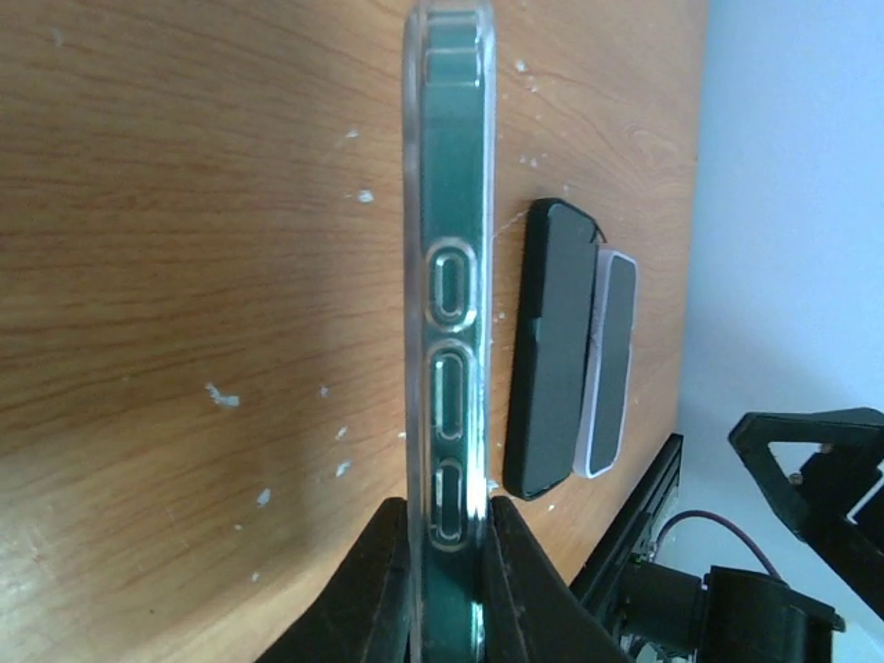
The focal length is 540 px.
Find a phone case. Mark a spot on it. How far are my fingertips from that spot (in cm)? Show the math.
Where the fingertips would meet: at (445, 531), depth ≈ 9.5 cm
Phone case: at (449, 35), depth ≈ 6.3 cm
Forward = object depth - fingertip depth = 6.3 - 9.5 = -3.2 cm
Right of the fingertips ≈ 0.0 cm
Down from the fingertips ≈ -7.0 cm
Total distance = sqrt(forward^2 + right^2 + down^2) = sqrt((-3.2)^2 + 0.0^2 + (-7.0)^2) = 7.7 cm
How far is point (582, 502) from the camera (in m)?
0.387
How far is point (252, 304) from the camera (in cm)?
13.3
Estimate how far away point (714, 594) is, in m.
0.429
